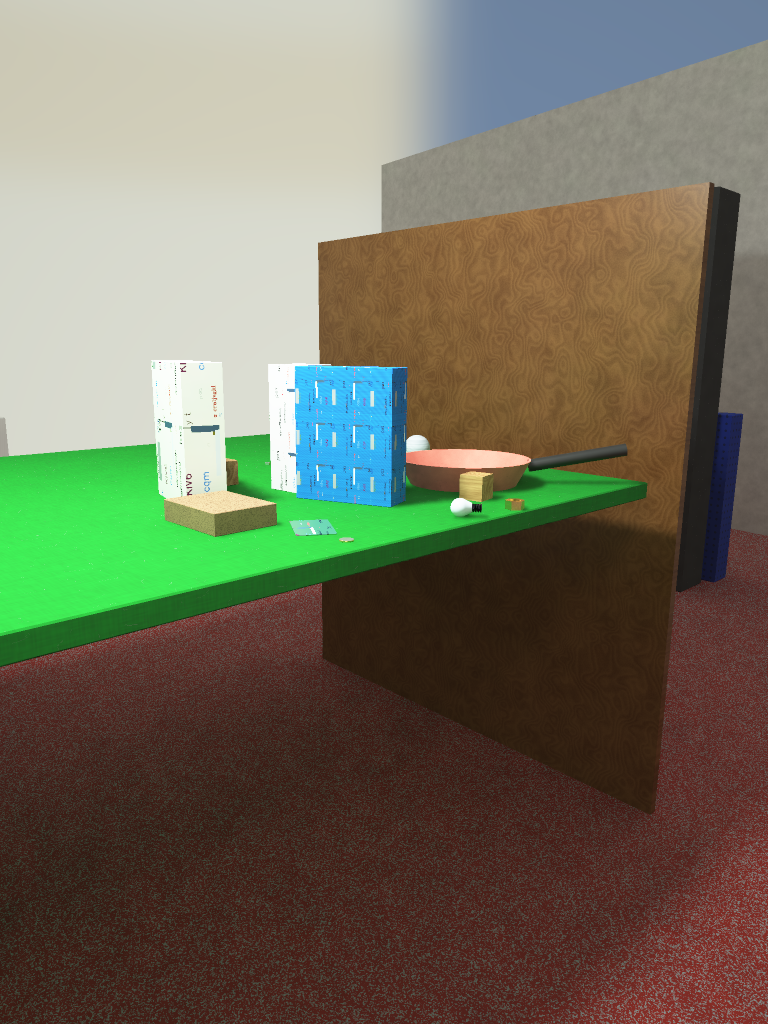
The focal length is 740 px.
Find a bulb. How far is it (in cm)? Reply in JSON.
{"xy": [464, 507], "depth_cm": 105.7}
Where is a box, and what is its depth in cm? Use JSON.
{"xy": [189, 427], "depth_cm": 106.6}
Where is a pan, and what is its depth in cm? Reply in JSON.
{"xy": [490, 459], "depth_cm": 143.1}
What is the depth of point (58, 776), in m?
1.722
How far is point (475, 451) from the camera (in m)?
1.448
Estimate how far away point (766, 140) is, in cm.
378.8
